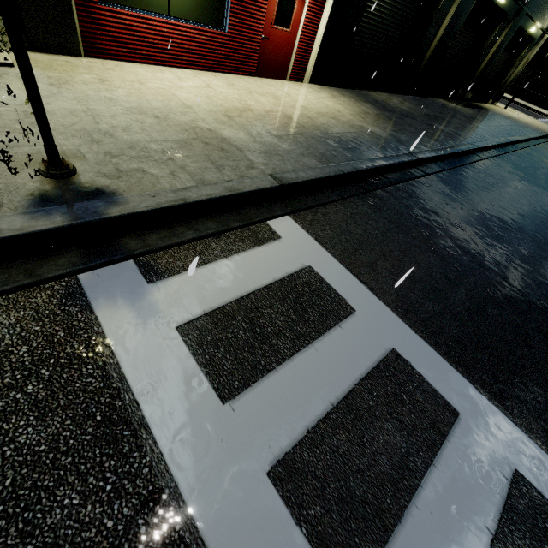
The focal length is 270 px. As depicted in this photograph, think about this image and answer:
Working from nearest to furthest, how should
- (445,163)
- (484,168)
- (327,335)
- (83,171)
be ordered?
(327,335) < (83,171) < (445,163) < (484,168)

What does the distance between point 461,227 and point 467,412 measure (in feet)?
14.0

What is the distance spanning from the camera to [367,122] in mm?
8414

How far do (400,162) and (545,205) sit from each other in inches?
222

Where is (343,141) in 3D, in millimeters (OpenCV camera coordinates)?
(1682, -3189, 6605)

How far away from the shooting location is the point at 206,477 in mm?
1877

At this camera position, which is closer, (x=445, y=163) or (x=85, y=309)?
(x=85, y=309)

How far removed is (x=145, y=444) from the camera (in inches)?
75.2

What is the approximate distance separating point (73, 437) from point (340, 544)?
6.29 ft

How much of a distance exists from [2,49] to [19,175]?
4.03 metres

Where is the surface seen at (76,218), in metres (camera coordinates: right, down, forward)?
(-1.97, -0.55, 2.74)

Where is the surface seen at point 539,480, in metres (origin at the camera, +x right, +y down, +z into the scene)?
(2.40, 1.87, 2.48)

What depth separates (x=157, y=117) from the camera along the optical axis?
15.8 ft

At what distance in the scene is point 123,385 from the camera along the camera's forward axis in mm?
2117

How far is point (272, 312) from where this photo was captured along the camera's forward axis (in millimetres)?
2965

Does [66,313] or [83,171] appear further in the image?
[83,171]

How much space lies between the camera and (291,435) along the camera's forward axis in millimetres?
2193

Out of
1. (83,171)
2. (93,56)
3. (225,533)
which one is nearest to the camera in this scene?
(225,533)

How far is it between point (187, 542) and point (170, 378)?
101 centimetres

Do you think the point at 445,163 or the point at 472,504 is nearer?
the point at 472,504

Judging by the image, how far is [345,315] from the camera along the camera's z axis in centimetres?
321

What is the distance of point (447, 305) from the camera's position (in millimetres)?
3842

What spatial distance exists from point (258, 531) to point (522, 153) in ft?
60.4
